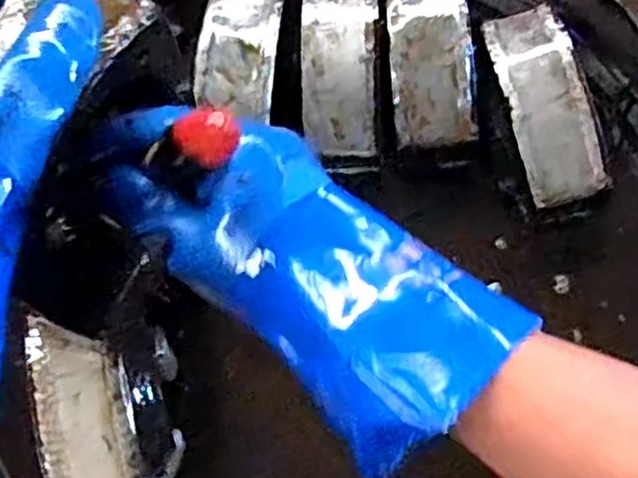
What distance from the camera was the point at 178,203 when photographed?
34.7 centimetres

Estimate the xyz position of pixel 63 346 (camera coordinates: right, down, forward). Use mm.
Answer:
(-170, 72, 494)

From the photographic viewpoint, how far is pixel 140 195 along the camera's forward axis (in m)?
0.35

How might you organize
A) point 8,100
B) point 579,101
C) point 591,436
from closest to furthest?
point 591,436 < point 8,100 < point 579,101

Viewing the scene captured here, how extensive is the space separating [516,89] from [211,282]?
0.31m

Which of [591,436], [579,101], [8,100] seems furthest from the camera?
[579,101]

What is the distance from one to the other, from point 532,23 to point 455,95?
87 millimetres

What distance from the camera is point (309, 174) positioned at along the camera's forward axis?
0.34 m

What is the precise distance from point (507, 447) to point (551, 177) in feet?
0.92

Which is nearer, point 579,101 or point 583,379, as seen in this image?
point 583,379

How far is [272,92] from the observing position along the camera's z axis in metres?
0.55

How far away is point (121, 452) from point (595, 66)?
18.96 inches

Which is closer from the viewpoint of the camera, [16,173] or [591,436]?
[591,436]

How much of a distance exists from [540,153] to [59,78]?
34.0 cm

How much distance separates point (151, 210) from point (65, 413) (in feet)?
0.62

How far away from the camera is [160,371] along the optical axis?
53.7cm

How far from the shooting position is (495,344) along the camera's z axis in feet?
0.96

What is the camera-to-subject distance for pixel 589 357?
0.989ft

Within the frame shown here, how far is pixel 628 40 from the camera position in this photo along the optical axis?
56.3 cm

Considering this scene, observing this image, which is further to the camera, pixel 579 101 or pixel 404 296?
pixel 579 101

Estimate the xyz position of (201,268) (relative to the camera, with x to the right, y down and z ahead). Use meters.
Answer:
(-0.052, 0.014, 0.328)

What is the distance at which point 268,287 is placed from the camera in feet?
1.03

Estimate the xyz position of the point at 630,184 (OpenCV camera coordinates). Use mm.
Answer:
(279, -48, 639)
